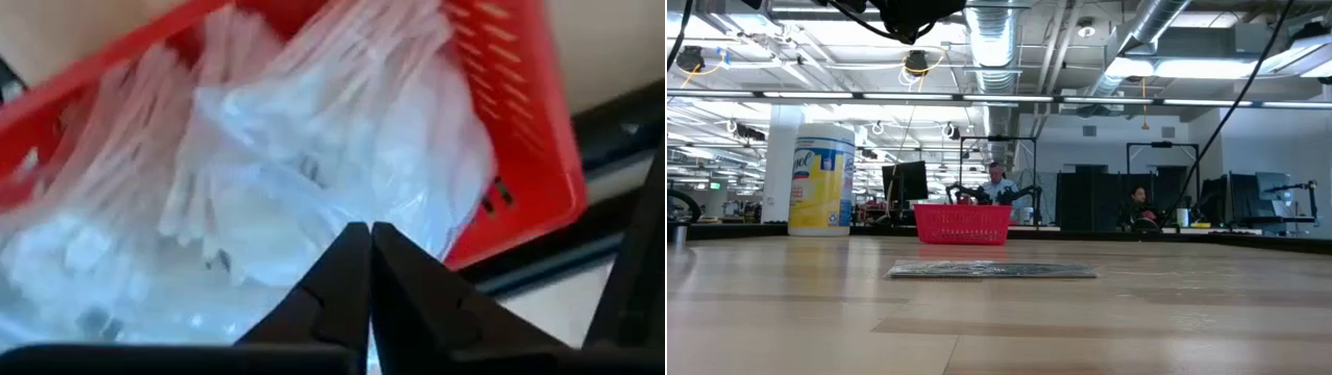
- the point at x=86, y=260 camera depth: 4.8in.
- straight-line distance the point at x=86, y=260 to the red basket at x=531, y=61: 4.7in.
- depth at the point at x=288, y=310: 2.6in.
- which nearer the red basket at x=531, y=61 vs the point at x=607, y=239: The red basket at x=531, y=61.
